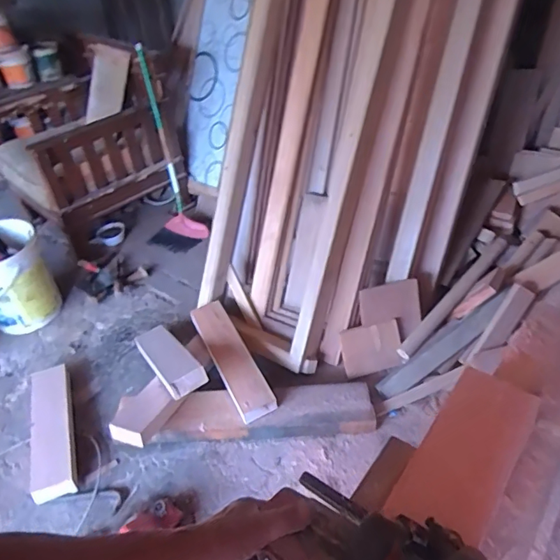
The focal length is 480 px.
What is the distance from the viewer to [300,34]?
5.712 ft

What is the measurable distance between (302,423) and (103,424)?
0.666 metres

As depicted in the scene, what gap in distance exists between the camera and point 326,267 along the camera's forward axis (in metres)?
1.731

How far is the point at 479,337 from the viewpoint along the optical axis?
160.7cm

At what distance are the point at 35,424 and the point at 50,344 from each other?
429 mm

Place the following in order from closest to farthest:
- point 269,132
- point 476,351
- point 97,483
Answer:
1. point 97,483
2. point 476,351
3. point 269,132

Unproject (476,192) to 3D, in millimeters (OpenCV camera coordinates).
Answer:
(773, -343, 1891)

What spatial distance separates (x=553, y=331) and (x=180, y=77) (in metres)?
2.248

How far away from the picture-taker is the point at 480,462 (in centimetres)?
69.2

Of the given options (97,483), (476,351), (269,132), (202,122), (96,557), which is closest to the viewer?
(96,557)

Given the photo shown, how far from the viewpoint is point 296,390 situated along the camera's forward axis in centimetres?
158.0

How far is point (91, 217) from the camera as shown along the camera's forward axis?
2.204m

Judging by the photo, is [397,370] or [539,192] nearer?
[397,370]

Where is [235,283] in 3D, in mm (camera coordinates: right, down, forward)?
(-180, 14, 1914)

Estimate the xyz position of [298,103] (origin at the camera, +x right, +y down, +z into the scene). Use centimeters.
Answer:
(6.8, -64.4, 174.5)

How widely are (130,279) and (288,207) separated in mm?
822

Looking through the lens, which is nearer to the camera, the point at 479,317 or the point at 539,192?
the point at 479,317

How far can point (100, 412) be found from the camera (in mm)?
1626

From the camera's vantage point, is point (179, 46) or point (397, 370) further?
point (179, 46)

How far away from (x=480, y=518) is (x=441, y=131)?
1.290 m

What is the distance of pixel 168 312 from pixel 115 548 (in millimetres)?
1573

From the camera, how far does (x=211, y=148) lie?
240.9cm

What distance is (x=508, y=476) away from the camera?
69.7cm
